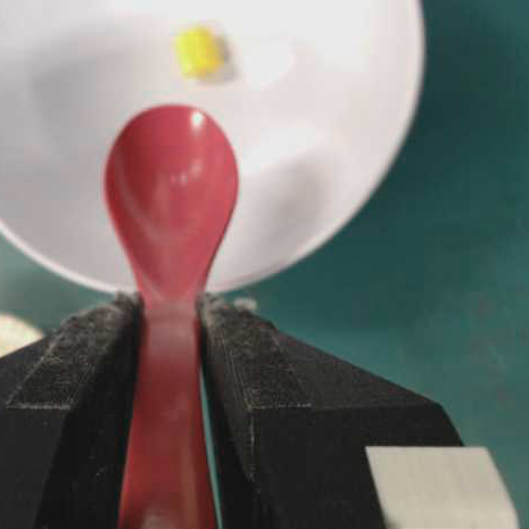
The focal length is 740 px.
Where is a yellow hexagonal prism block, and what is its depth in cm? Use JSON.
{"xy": [197, 51], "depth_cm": 27.0}
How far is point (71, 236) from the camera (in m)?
0.245
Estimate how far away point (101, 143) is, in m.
0.277
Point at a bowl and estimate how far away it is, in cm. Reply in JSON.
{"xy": [29, 68], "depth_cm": 26.5}
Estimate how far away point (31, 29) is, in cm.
26.4
